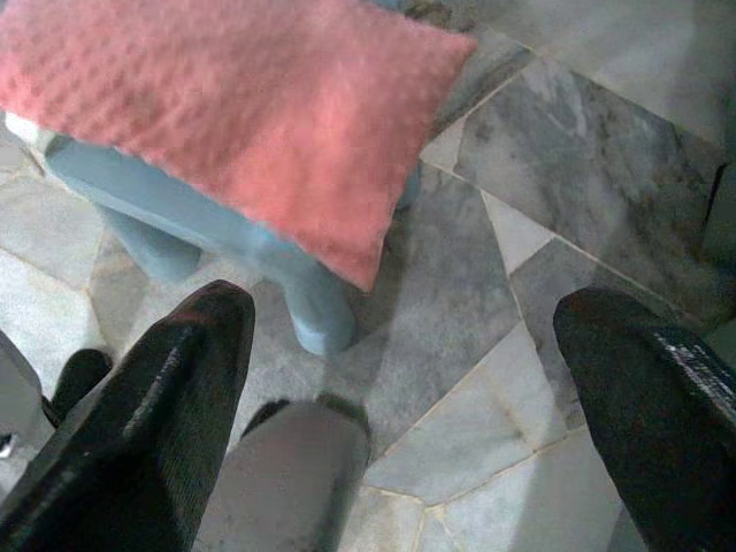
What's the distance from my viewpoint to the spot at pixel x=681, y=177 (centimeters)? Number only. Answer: 77.9
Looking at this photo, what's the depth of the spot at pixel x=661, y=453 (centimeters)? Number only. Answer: 6.9
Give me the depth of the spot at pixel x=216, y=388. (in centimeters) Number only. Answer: 7.8
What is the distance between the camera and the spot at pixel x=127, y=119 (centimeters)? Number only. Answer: 38.8
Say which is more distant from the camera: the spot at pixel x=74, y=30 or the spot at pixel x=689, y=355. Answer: spot at pixel x=74, y=30
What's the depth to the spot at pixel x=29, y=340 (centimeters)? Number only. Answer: 69.1
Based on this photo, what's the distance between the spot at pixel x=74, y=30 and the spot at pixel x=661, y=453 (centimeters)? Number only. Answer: 50.5
